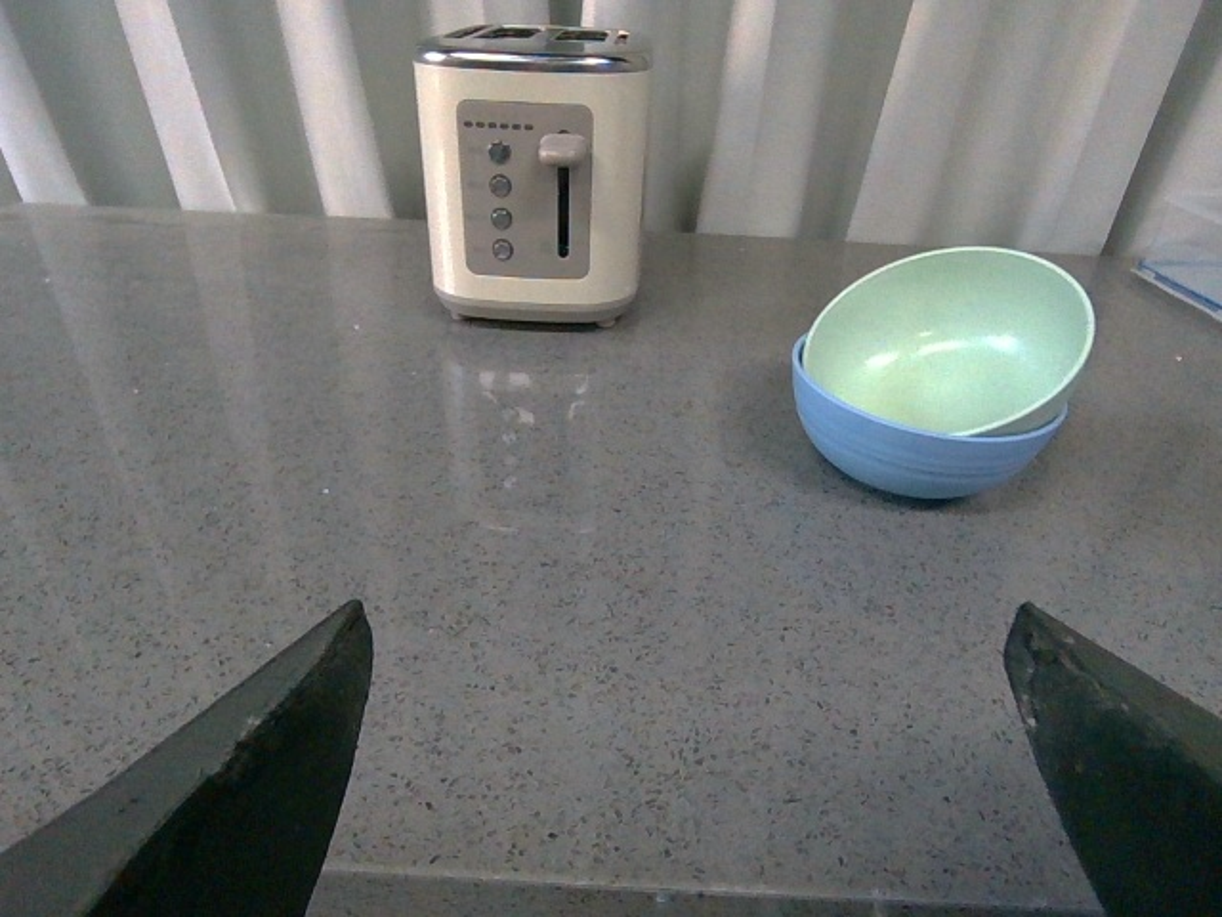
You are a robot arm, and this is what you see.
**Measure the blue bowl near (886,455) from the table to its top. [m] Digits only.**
0.048

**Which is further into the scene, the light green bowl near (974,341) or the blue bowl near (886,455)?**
light green bowl

